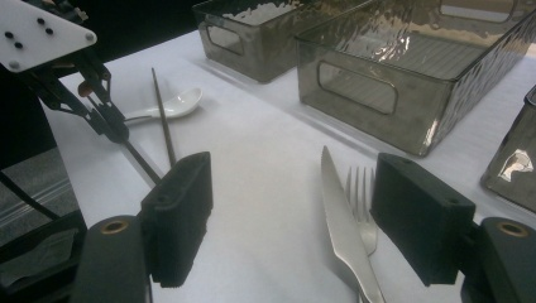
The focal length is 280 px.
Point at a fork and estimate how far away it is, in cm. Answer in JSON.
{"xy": [358, 196], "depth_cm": 21.8}
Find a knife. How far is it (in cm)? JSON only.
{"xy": [349, 246], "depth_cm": 17.3}
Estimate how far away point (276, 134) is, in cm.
28.6
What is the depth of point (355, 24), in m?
0.33
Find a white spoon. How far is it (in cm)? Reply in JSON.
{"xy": [180, 105], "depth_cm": 33.7}
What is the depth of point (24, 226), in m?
1.10
